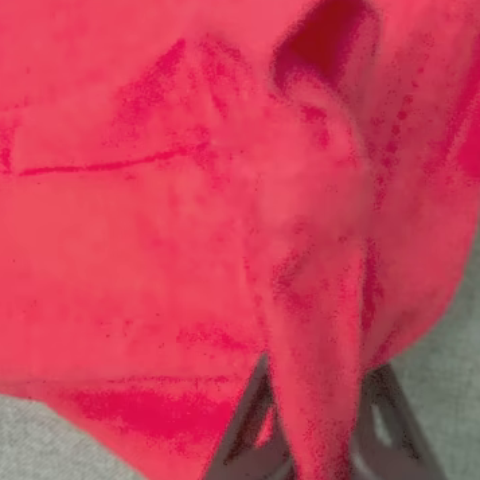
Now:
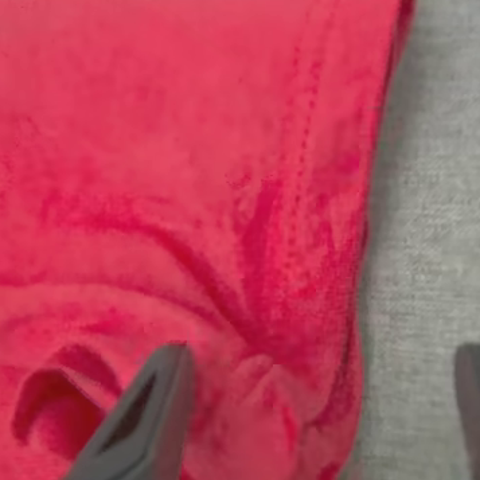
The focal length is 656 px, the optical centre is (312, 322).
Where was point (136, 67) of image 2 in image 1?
out of view
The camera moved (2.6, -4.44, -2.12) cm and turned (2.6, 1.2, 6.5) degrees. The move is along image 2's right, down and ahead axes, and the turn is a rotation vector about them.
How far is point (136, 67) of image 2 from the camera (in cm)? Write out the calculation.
Same point in image 1: out of view, so can't triangulate
Depth ≈ 13.7 cm
